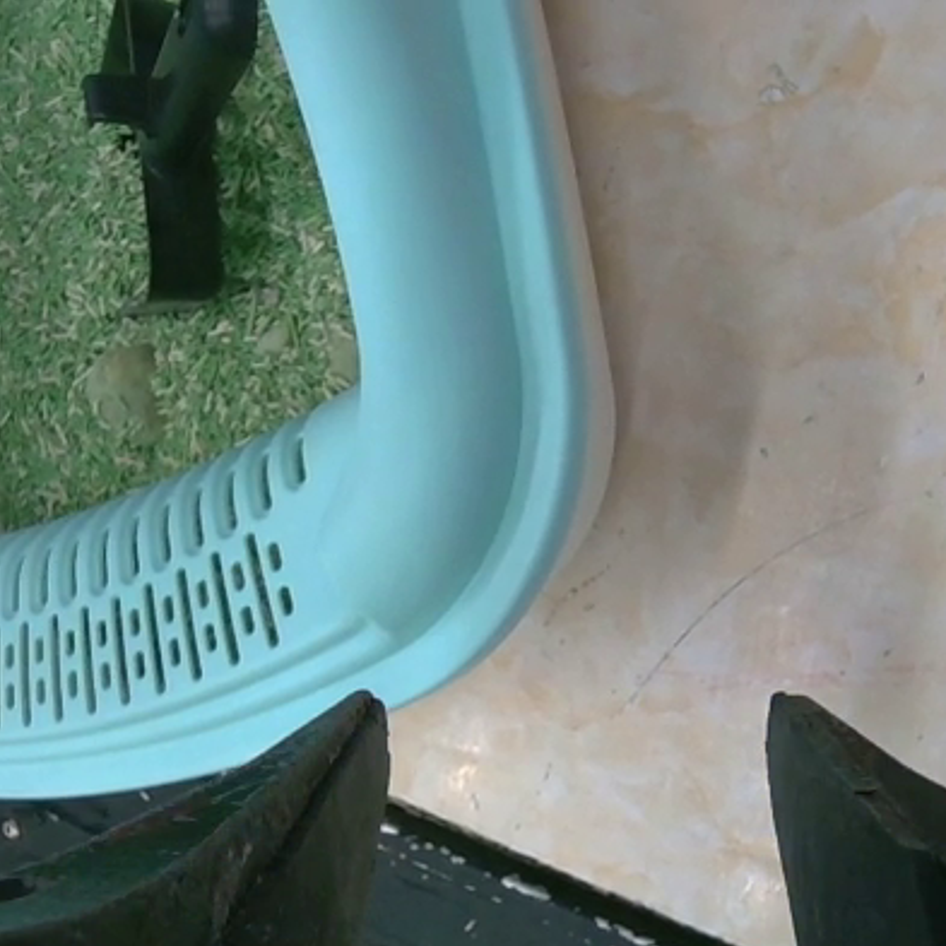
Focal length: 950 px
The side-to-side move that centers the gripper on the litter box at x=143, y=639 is 12.4 cm to the left.
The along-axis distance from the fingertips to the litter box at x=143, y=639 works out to 7.5 cm.
